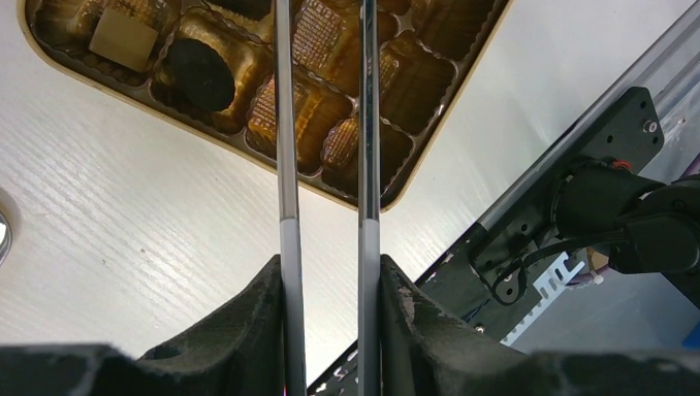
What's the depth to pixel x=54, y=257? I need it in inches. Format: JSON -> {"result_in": 9.0}
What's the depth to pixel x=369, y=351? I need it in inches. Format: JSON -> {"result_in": 4.5}
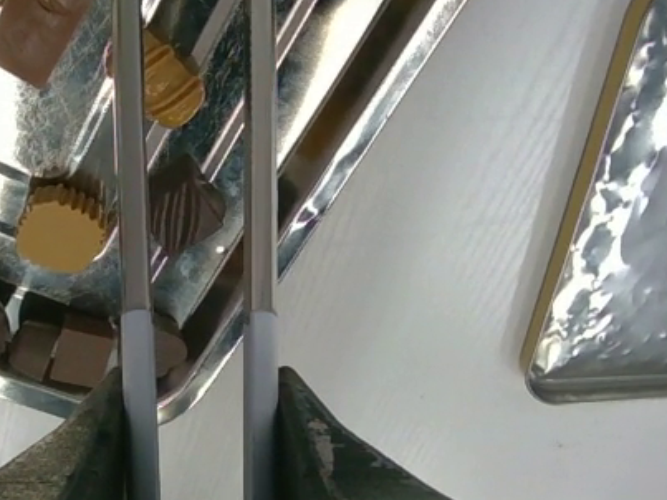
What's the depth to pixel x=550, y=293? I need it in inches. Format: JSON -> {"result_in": 12.3}
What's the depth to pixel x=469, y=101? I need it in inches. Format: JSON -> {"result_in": 10.5}
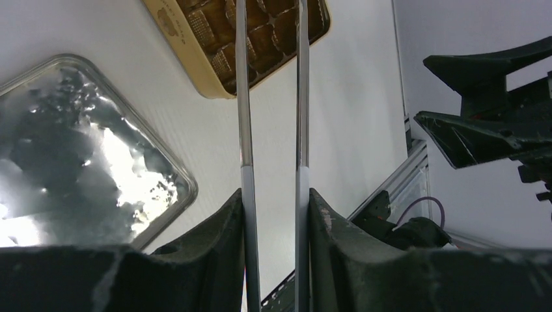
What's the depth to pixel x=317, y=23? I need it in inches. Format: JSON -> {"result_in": 13.7}
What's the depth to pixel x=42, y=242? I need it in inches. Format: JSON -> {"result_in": 9.5}
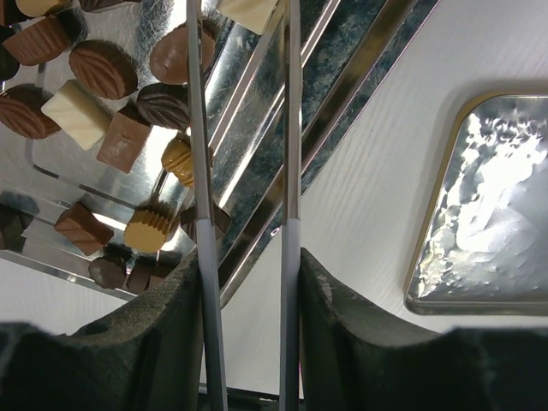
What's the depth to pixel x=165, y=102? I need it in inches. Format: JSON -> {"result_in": 7.9}
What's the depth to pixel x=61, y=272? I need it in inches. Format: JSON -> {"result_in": 11.0}
